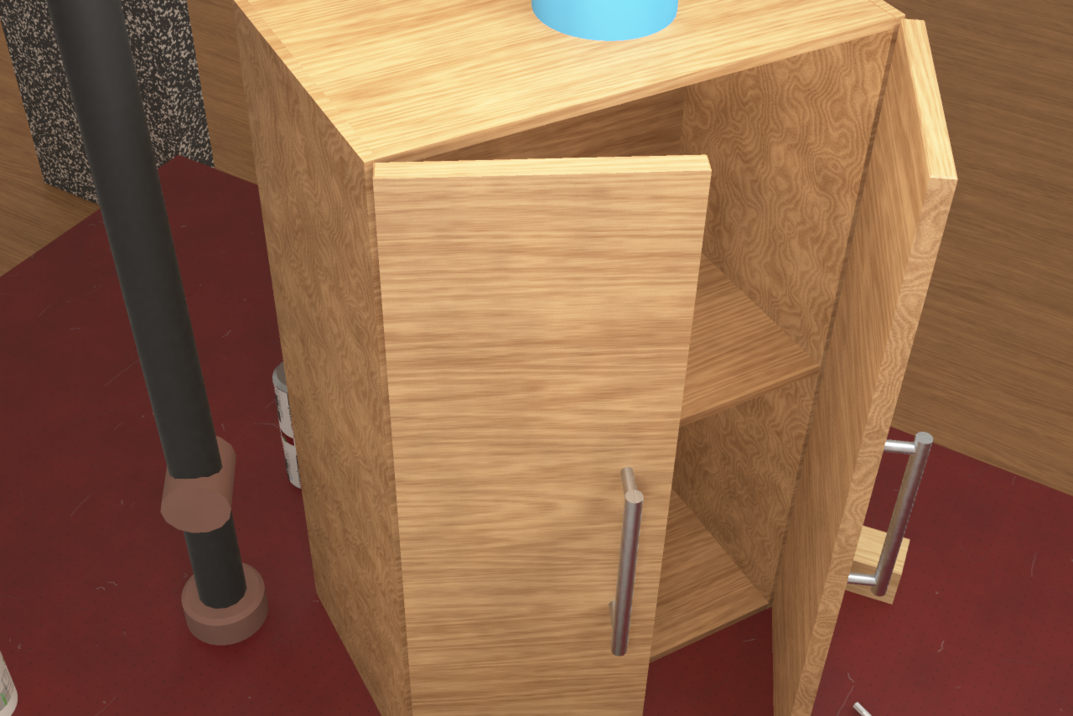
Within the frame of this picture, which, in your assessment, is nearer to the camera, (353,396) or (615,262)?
(615,262)

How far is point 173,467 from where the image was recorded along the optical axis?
3.317 feet

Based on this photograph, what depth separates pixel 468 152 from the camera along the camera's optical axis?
96.2cm

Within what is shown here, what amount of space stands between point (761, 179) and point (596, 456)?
0.943ft

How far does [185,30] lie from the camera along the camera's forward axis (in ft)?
8.53

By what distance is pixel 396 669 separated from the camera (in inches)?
38.48

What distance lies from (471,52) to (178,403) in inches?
14.48

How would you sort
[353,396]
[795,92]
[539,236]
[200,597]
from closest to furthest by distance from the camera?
[539,236]
[353,396]
[795,92]
[200,597]

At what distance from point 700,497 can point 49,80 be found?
82.42 inches

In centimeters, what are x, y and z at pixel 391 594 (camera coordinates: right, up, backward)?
(-10.0, -16.3, -91.6)

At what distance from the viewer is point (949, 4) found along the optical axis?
12.458 feet

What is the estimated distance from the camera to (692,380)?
38.20 inches

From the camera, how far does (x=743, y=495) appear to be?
1.15m

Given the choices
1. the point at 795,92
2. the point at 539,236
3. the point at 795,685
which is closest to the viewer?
the point at 539,236

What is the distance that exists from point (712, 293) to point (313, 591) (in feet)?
1.46

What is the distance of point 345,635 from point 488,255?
525mm

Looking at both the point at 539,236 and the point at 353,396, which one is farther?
the point at 353,396

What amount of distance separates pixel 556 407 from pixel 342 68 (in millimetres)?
228

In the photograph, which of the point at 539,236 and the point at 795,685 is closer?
the point at 539,236

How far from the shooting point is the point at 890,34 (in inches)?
31.74

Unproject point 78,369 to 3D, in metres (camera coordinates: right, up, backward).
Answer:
(-0.480, -0.012, -1.392)

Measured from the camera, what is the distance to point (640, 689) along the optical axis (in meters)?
0.97

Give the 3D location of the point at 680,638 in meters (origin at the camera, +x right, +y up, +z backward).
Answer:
(0.123, -0.241, -1.141)
